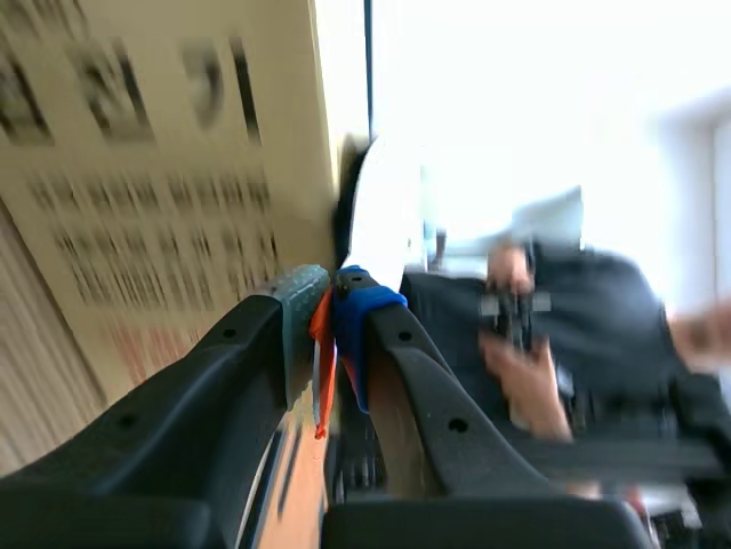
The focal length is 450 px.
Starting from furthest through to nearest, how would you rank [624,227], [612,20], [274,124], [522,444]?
[624,227]
[612,20]
[522,444]
[274,124]

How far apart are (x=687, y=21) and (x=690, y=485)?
64.52 inches

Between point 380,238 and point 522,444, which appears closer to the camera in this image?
point 380,238

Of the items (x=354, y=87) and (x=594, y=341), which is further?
(x=594, y=341)

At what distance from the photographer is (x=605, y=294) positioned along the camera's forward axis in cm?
93.4

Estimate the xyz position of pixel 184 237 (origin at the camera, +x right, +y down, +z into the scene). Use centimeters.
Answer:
(-5.5, -1.0, 13.0)

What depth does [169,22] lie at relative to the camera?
0.325 feet

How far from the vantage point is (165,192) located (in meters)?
0.123

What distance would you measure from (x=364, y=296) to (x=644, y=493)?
81.9 centimetres

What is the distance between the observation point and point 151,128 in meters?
0.113

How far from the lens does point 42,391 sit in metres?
0.149

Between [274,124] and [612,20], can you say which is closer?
[274,124]

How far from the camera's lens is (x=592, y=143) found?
2.408 meters

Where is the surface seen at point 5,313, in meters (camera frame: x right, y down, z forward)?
(-0.112, 0.013, 0.135)

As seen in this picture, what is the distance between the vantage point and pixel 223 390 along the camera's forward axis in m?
0.070

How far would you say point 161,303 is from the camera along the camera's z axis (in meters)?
0.145

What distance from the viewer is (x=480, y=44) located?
1.773 m

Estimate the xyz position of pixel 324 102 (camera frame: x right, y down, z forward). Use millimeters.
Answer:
(-12, -41, 108)

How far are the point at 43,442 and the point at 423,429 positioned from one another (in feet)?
0.498

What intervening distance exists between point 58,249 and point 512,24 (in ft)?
6.125

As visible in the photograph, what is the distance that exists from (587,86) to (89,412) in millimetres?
2369

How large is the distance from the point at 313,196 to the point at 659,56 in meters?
2.223

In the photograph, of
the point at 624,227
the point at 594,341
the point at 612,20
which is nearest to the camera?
the point at 594,341
